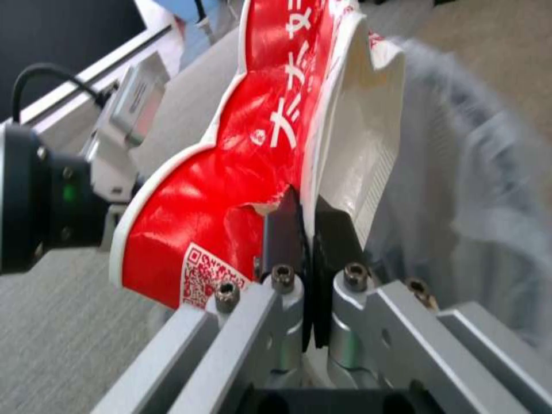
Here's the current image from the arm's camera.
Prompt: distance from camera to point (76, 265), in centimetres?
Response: 103.3 centimetres

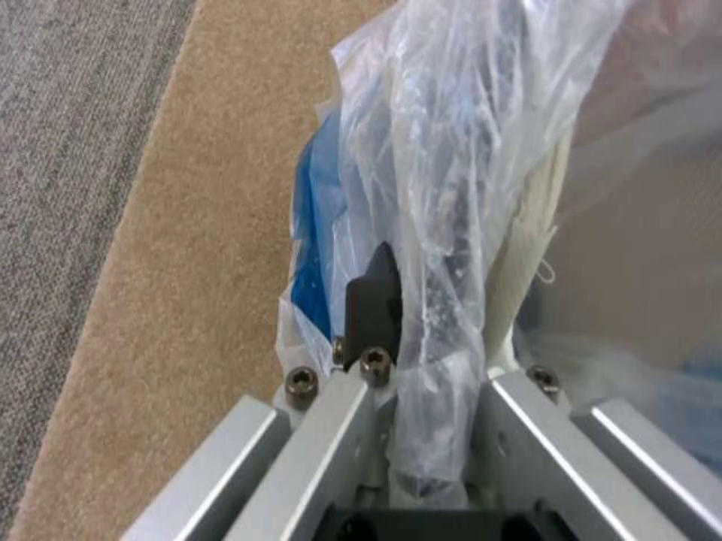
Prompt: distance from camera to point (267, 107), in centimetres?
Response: 39.3 centimetres

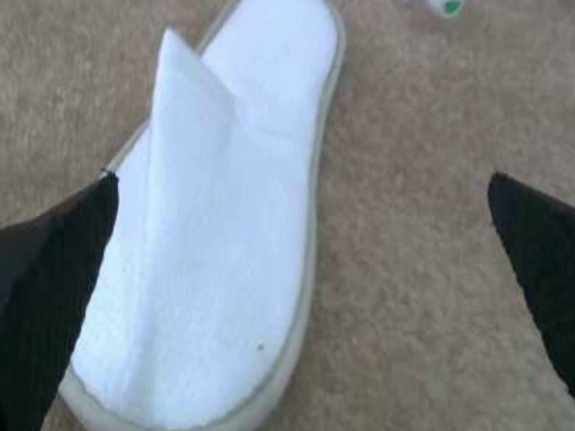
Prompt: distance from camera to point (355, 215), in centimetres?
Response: 25.5 centimetres

